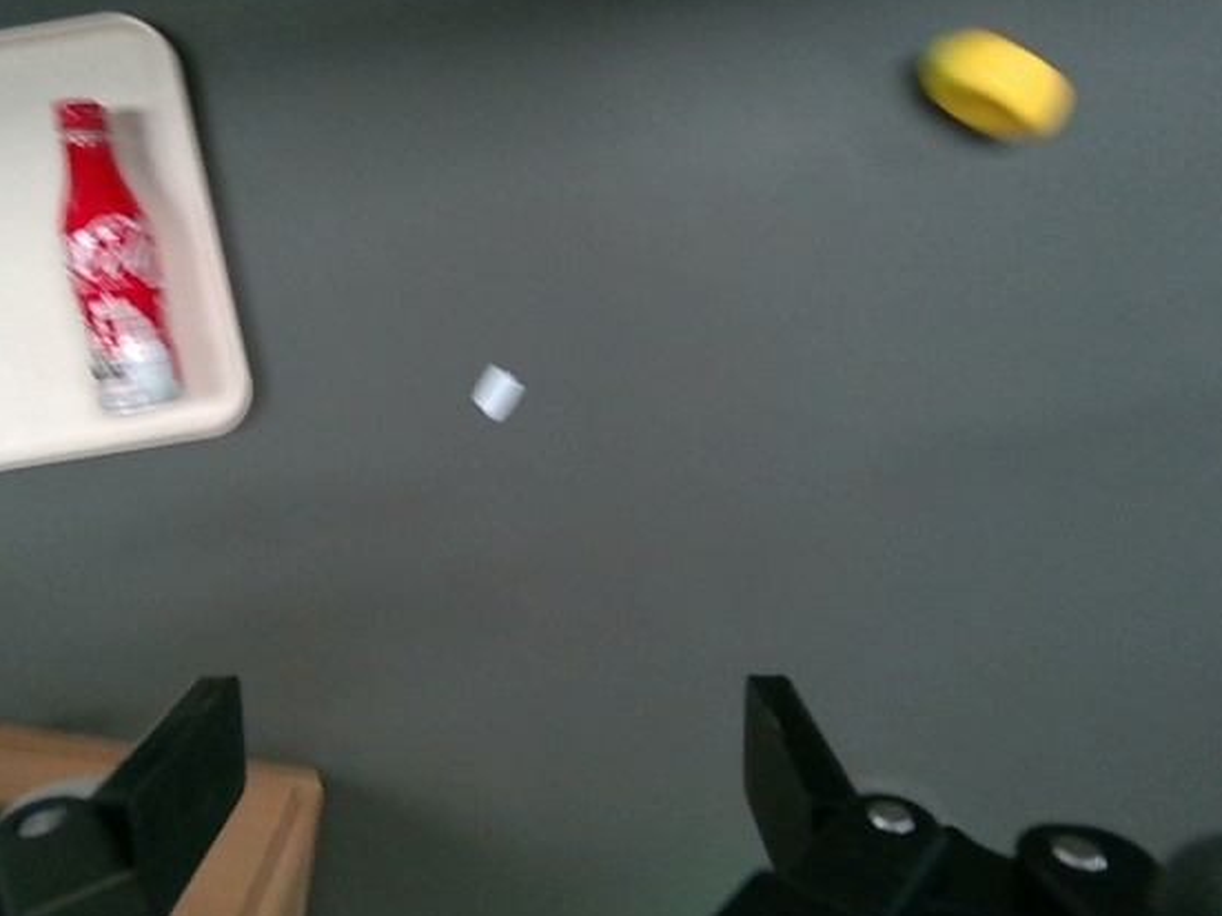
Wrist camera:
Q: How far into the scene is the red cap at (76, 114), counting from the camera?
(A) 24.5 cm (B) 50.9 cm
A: B
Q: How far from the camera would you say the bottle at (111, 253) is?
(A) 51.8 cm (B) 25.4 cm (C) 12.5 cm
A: A
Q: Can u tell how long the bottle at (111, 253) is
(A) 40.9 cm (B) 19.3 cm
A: B
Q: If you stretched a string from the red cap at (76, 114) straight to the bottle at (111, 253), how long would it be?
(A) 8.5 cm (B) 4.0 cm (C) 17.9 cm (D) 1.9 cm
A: A
